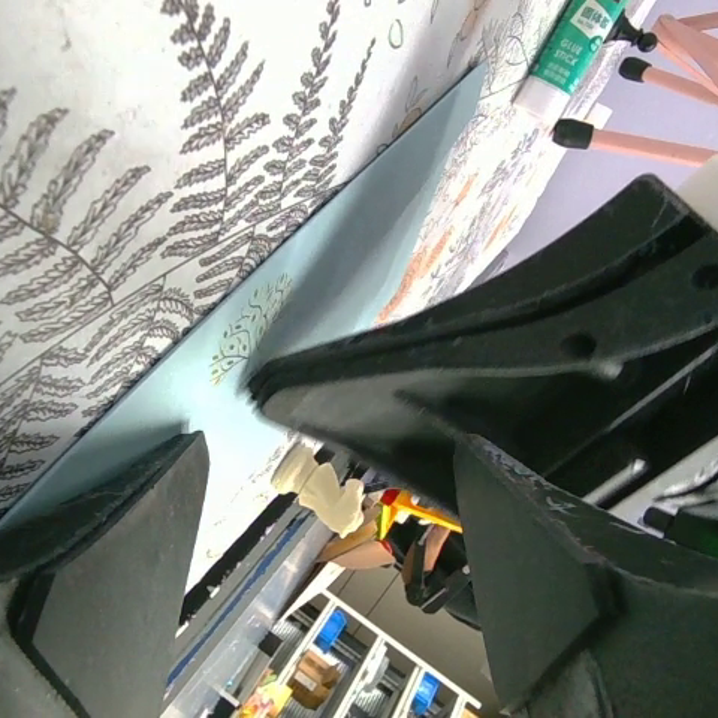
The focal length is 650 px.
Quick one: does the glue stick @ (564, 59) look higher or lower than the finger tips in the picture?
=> Higher.
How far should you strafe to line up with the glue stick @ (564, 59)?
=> Right 95 millimeters.
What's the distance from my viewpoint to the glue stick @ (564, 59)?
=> 255 millimeters.
